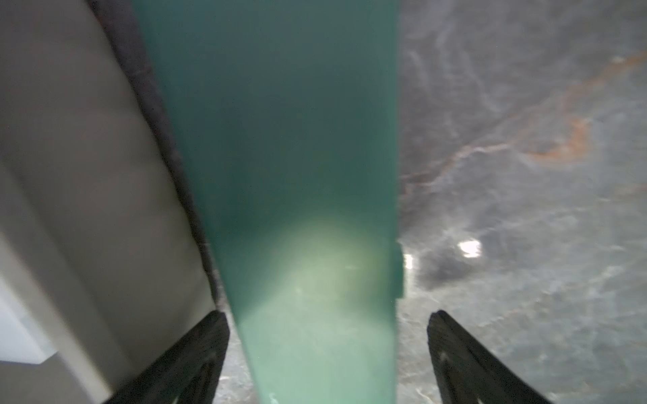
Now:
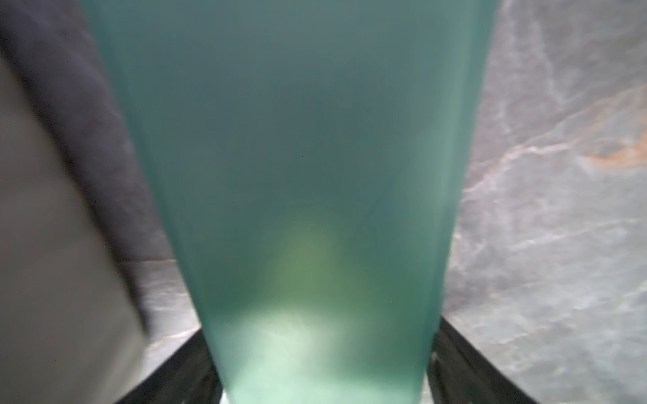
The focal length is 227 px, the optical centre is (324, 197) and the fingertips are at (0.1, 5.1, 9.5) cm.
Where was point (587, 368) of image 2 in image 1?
[569, 356]
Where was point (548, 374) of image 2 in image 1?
[531, 361]
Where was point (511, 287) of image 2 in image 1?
[480, 271]
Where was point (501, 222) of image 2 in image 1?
[461, 211]
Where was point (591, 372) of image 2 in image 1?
[574, 360]
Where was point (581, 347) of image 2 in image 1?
[558, 333]
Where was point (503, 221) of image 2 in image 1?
[463, 210]
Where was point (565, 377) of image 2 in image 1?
[548, 365]
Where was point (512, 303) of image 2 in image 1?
[484, 286]
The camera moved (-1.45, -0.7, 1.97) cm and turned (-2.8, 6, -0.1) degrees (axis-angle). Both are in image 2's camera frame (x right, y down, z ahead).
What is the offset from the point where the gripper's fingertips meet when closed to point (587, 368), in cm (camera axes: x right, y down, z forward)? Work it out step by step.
Match in image 1: (569, 356)
Lens distortion: small
Without the rotation = (569, 356) rotated by (2.8, -6, 0.1) degrees = (516, 326)
Parallax in x = 516 - 587 = -71 px
Pixels from centre = 516 - 324 = 192 px
Depth = (focal length * move right - pixels from centre * move ahead) / parallax = (227 * (-1.45) - 192 * 1.97) / (-71) = (-329.15 - 378.24) / (-71) = -707.39 / (-71) = 10.0 cm
Right of the camera ≈ 11.6 cm
Down from the camera ≈ 7.1 cm
From the fingertips = (right, down, depth) - fingertips = (11.6, 7.1, 10.0) - (0.1, 5.1, 9.5) = (11.5, 2.0, 0.5) cm
Would the fingertips close on that exact spot? no
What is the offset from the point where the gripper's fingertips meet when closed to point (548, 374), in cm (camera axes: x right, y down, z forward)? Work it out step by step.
Match in image 1: (531, 361)
Lens distortion: small
Without the rotation = (531, 361) rotated by (2.8, -6, 0.1) degrees = (485, 333)
Parallax in x = 485 - 548 = -63 px
Pixels from centre = 485 - 324 = 161 px
Depth = (focal length * move right - pixels from centre * move ahead) / parallax = (227 * (-1.45) - 161 * 1.97) / (-63) = (-329.15 - 317.17) / (-63) = -646.32 / (-63) = 10.3 cm
Right of the camera ≈ 10.2 cm
Down from the camera ≈ 7.6 cm
From the fingertips = (right, down, depth) - fingertips = (10.2, 7.6, 10.3) - (0.1, 5.1, 9.5) = (10.1, 2.5, 0.8) cm
Would the fingertips close on that exact spot? no
